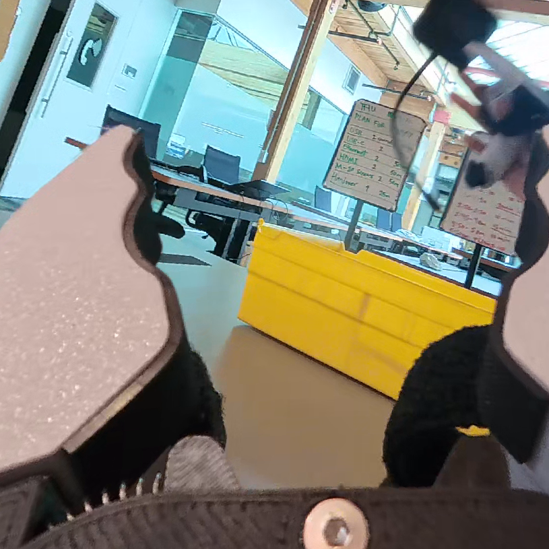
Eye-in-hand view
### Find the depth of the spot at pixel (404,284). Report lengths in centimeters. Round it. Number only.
48

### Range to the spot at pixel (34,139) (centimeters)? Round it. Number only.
508

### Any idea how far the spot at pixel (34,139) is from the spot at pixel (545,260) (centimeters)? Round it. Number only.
560

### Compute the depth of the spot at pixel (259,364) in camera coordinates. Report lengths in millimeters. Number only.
490

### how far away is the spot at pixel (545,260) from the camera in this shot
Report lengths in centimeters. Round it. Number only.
8

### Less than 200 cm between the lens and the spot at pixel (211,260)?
yes

